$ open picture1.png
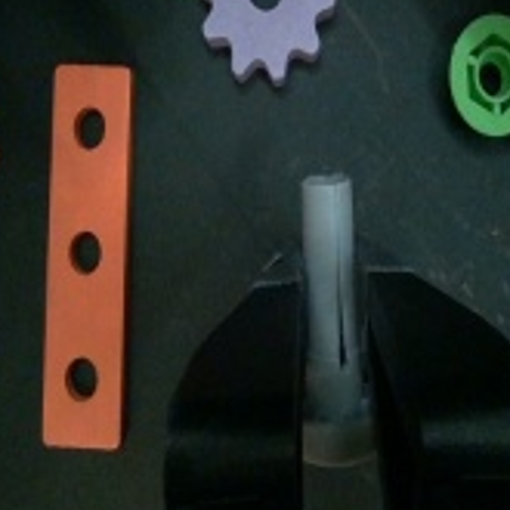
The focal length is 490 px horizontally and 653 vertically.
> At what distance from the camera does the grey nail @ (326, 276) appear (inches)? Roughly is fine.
roughly 5 inches
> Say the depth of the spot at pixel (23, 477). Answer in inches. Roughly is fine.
roughly 8 inches
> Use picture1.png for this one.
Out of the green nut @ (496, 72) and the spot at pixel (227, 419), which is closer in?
the spot at pixel (227, 419)
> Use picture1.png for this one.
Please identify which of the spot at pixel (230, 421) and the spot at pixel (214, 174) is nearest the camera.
the spot at pixel (230, 421)
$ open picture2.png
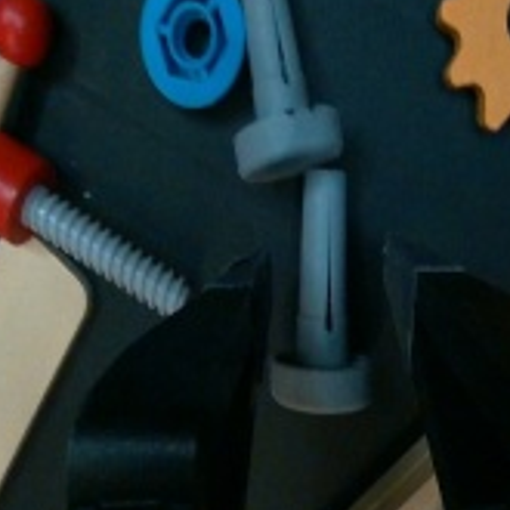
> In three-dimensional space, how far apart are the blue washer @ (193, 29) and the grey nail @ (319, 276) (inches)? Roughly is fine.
roughly 3 inches
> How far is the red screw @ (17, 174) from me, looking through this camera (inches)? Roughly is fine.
roughly 7 inches
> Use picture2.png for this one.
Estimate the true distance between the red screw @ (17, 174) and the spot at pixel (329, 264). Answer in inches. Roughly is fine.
roughly 4 inches
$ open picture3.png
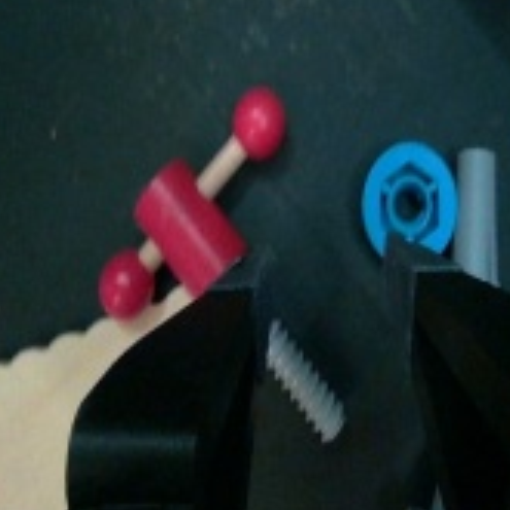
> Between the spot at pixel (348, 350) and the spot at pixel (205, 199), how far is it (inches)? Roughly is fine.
roughly 3 inches
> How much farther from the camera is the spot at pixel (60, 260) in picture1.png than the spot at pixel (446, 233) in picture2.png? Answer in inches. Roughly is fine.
2 inches
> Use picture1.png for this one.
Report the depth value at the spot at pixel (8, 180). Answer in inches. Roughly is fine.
roughly 9 inches
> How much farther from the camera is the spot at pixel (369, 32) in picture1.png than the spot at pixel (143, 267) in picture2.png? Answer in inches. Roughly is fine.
1 inch
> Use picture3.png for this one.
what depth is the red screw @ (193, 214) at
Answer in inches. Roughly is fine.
roughly 7 inches
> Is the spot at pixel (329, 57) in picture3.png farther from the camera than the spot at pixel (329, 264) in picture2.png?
yes
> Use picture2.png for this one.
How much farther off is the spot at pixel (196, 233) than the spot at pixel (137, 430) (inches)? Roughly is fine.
roughly 4 inches
